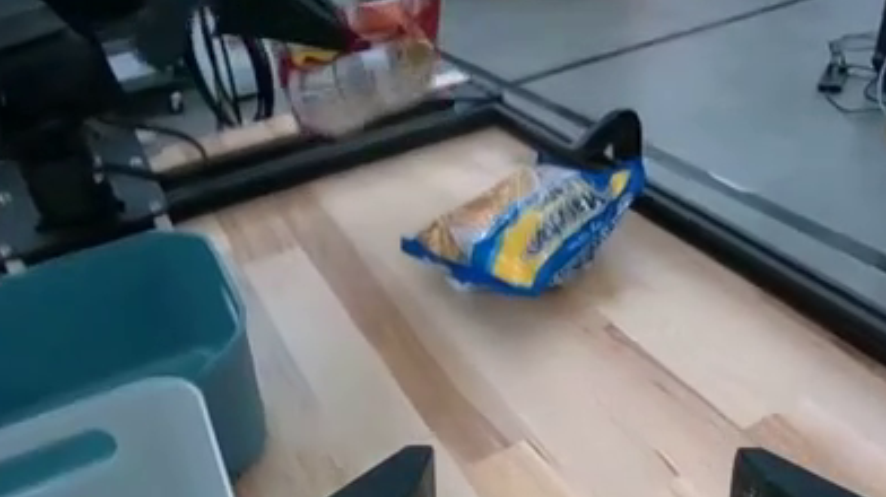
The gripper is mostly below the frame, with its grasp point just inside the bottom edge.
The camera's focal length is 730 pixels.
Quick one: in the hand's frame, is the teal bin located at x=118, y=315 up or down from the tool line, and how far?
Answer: 7.5 cm down
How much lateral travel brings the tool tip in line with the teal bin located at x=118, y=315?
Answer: 25.2 cm to the left
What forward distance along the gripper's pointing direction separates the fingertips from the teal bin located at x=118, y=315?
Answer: 31.9 cm
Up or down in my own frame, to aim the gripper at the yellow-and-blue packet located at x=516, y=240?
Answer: down
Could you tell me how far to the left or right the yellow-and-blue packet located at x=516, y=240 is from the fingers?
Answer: 1.5 cm to the left
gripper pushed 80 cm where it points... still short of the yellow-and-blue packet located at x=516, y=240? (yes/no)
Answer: no
